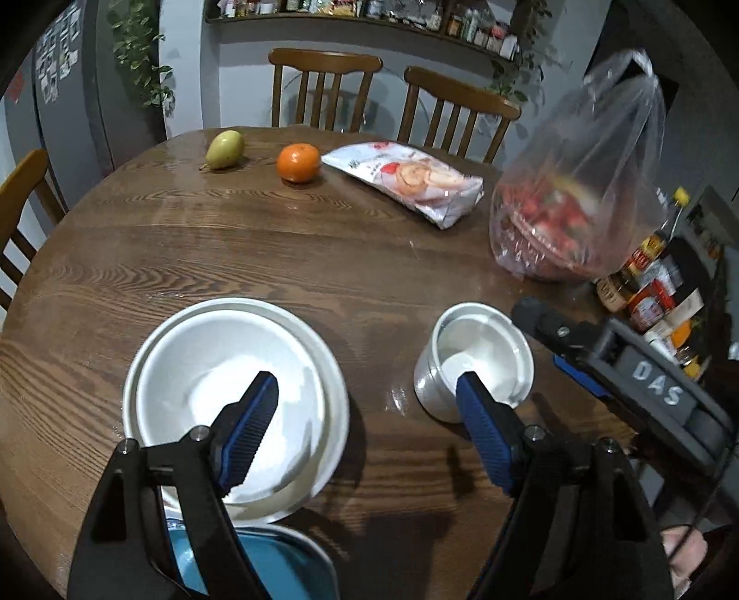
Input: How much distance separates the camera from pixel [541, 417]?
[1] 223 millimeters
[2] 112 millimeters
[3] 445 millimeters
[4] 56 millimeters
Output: 1
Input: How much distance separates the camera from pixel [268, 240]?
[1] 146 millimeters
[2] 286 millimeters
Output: 2
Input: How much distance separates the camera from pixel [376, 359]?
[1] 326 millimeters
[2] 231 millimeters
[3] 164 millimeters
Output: 2
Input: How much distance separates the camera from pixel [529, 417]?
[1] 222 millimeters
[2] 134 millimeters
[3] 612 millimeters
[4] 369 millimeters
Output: 1
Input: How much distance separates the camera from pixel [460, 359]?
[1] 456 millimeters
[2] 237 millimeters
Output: 2
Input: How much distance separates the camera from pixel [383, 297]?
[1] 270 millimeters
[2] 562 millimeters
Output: 1
